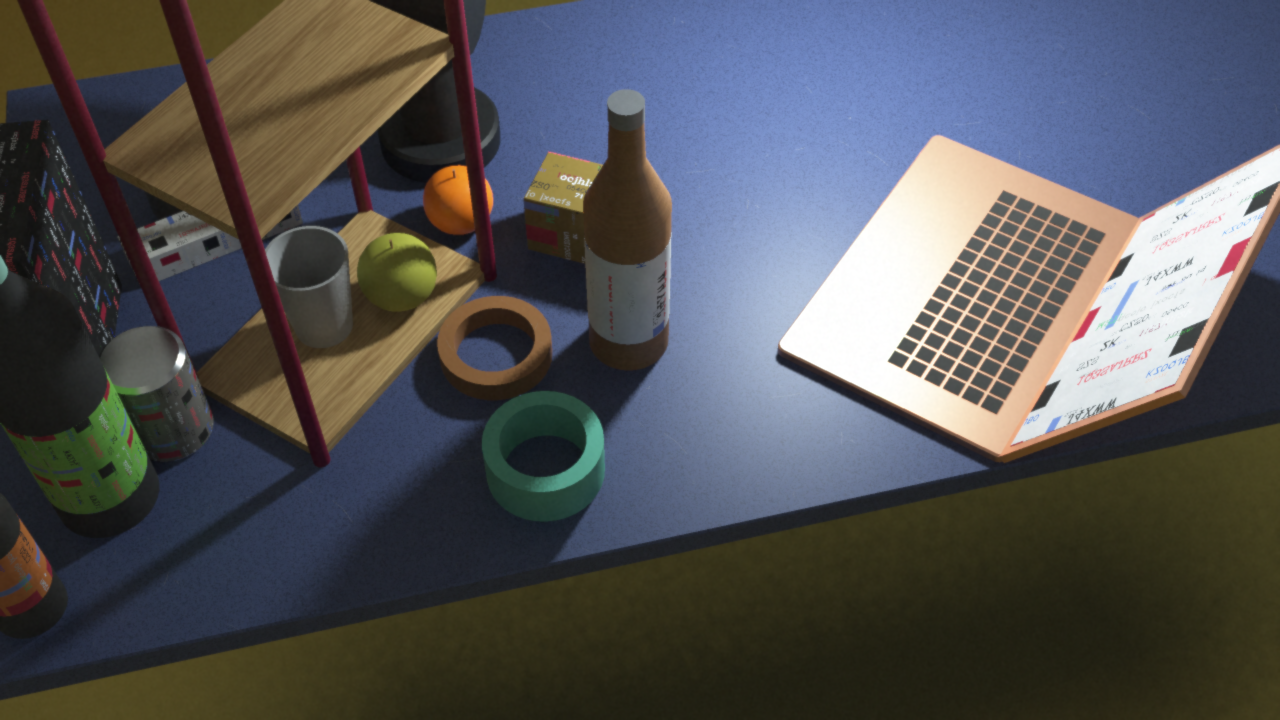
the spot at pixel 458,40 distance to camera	116.3 centimeters
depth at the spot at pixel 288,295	126.3 centimeters
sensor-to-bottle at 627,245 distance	119.8 centimeters
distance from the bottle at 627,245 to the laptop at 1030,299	42.6 centimeters
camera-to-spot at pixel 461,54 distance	117.5 centimeters
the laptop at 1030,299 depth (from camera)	137.2 centimeters
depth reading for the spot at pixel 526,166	150.1 centimeters
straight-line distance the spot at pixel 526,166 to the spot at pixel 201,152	46.5 centimeters
